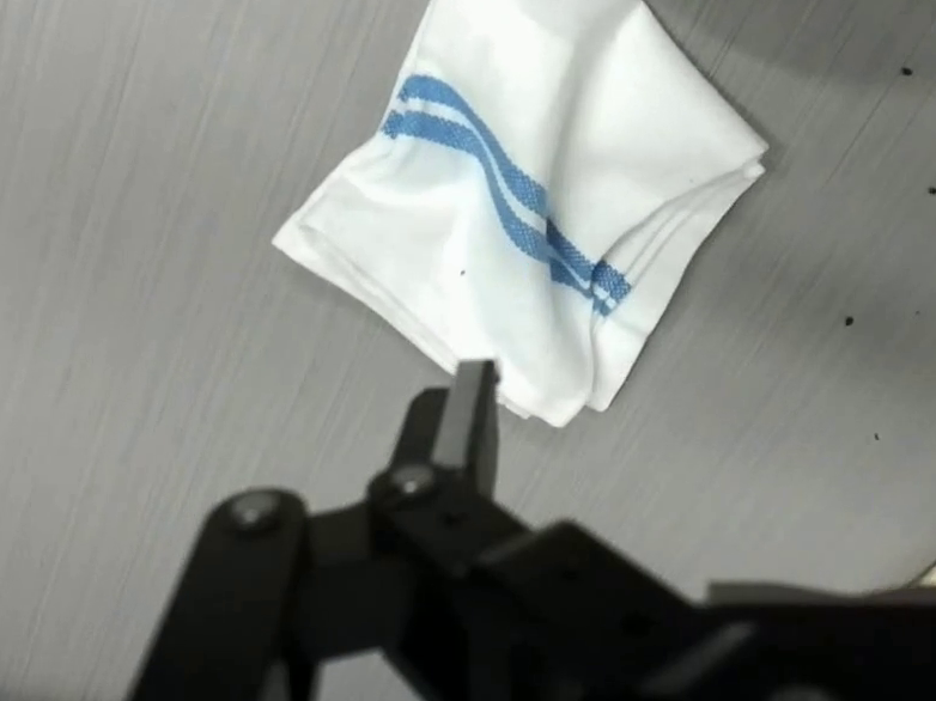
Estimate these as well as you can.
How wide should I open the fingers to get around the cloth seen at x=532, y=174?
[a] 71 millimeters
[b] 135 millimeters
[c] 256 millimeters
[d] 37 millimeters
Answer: b
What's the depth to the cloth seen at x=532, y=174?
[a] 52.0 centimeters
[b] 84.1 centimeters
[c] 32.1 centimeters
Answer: c
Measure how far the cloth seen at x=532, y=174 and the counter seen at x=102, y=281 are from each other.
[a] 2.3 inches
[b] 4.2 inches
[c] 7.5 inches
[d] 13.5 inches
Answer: c
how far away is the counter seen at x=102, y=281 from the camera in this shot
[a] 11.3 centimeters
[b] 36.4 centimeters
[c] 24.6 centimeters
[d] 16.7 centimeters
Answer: b
